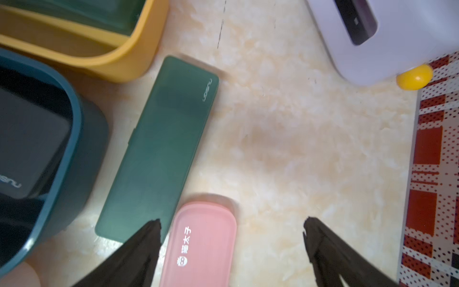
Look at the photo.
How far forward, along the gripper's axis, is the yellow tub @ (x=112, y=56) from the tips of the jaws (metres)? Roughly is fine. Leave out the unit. 0.10
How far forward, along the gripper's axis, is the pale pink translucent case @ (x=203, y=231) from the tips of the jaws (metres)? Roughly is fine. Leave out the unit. 0.07
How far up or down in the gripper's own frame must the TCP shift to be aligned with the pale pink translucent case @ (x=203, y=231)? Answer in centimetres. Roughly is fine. down by 9
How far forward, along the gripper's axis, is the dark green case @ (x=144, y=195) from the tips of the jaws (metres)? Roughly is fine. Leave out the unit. 0.07
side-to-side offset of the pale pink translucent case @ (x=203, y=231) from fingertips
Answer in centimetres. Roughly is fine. left by 3
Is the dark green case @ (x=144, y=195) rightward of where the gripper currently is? no
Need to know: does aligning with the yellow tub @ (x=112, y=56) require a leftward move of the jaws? yes
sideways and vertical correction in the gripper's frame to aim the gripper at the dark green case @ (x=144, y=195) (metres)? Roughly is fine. left by 0.10, down by 0.04
